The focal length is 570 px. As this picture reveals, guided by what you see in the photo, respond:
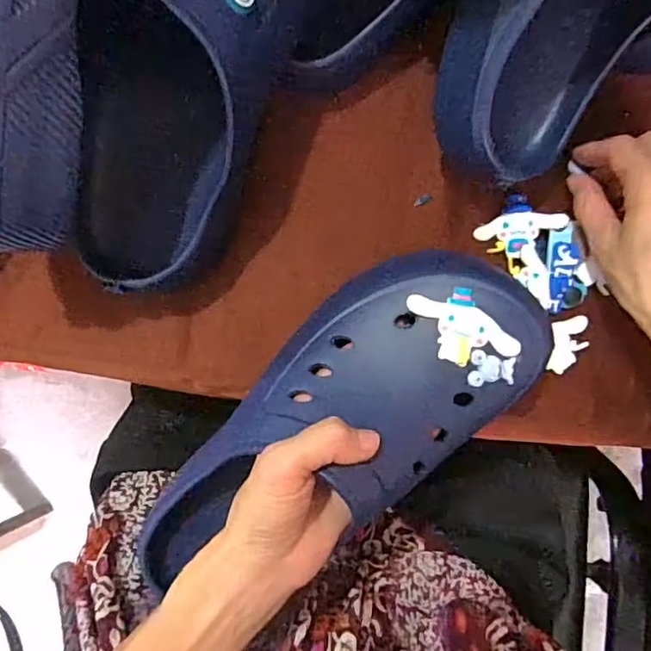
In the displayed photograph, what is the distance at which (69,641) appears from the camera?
0.440 metres

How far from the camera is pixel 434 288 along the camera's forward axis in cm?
31.8

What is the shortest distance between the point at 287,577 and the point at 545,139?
0.993 feet

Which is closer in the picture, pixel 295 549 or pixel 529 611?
pixel 295 549

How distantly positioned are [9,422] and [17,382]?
0.246 feet

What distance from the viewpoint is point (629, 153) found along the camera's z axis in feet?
1.099

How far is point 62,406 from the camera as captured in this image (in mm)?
1038

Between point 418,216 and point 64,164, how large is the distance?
0.741 feet

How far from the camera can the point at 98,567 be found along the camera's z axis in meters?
0.439

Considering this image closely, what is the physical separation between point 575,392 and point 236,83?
292 mm

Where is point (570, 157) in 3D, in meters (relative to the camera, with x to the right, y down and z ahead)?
(0.167, -0.115, 0.390)

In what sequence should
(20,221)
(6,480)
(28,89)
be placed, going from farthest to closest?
(6,480) > (20,221) > (28,89)

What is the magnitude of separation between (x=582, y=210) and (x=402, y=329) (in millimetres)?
153

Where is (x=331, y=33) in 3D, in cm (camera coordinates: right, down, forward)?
(0.3, -18.2, 35.6)

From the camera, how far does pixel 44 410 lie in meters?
1.031

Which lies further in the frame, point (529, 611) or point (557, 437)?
point (529, 611)

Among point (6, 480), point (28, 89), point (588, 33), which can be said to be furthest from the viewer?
point (6, 480)

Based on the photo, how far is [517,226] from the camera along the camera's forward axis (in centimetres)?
38.4

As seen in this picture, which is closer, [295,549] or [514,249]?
[295,549]

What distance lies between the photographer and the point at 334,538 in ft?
0.994

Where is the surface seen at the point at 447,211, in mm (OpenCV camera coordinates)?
(84, -79, 396)

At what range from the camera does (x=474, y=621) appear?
1.343 ft

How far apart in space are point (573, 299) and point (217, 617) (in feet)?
0.956
